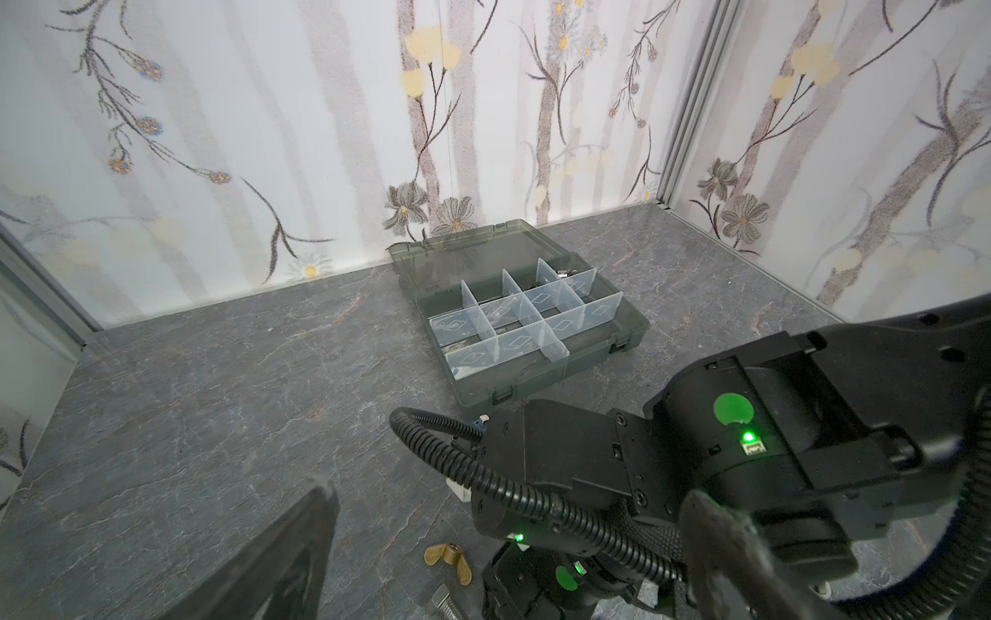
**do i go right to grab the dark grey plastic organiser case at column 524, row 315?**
Yes

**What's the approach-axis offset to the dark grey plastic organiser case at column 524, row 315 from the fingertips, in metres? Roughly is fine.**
Around 0.41 m

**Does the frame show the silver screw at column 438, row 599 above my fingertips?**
No

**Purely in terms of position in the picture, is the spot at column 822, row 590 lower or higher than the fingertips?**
Lower

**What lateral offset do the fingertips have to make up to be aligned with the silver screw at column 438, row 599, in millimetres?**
Left by 59 mm

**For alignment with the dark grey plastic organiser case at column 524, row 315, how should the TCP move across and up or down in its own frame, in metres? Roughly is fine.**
Right by 0.03 m, down by 0.16 m

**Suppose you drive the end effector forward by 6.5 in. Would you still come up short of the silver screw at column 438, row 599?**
No

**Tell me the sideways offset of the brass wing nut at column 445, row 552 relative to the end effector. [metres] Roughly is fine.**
Left by 0.06 m

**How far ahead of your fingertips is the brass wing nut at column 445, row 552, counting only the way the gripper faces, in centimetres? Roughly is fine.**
Around 13 cm

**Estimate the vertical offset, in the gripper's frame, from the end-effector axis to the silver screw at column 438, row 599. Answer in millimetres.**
Down by 266 mm

